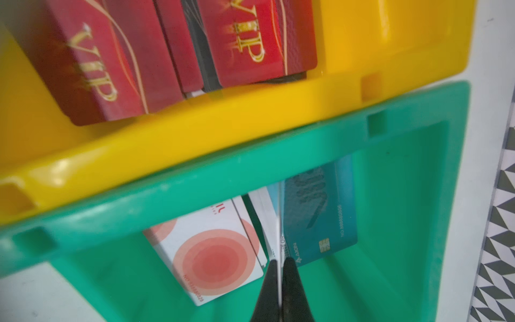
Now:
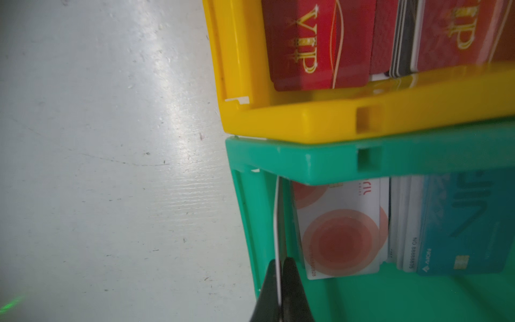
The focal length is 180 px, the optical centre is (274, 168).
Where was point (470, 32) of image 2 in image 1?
[259, 45]
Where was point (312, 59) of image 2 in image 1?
[108, 86]
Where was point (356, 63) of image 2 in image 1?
[162, 84]
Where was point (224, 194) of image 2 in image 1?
hidden
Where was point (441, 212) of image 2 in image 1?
[292, 210]
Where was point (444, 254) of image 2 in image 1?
[308, 244]
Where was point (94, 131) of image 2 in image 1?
out of view
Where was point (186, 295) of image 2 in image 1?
out of view
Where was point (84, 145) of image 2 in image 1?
out of view
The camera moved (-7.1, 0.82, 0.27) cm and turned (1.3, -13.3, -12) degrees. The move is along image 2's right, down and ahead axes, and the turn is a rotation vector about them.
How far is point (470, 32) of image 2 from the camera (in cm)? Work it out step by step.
Same point in image 1: (259, 45)
Lens distortion: small, but non-square pixels can throw off triangulation
Depth by eye ≈ 9.0 cm
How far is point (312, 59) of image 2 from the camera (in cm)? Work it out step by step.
Same point in image 1: (108, 86)
Lens distortion: small, but non-square pixels can throw off triangulation
Depth by eye ≈ 10.1 cm
